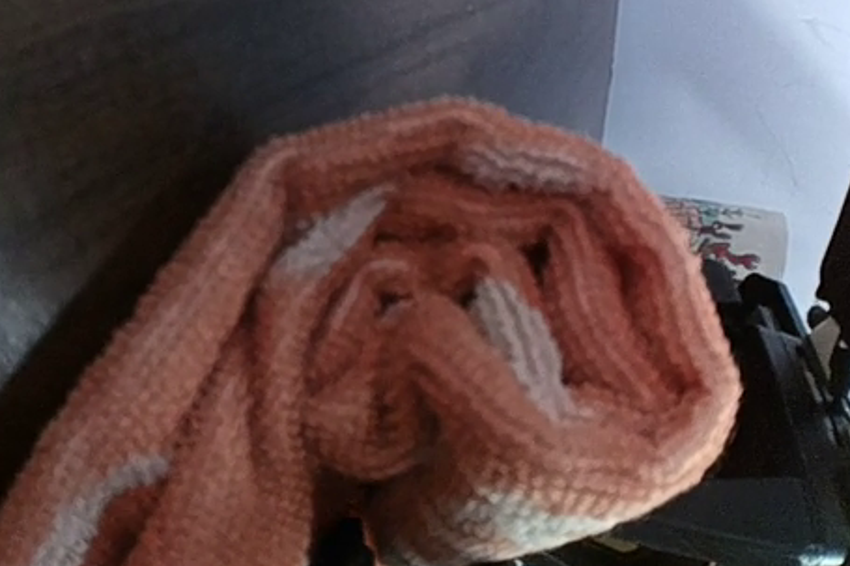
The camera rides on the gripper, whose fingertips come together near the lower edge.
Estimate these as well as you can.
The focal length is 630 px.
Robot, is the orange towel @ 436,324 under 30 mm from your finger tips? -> No
